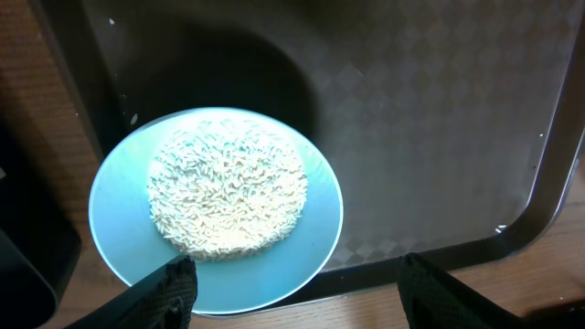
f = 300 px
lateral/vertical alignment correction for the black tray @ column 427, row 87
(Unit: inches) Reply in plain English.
3.2 inches right and 1.4 inches up, then it's aligned.

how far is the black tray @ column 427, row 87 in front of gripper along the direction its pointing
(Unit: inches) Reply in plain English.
The black tray @ column 427, row 87 is 4.4 inches ahead.

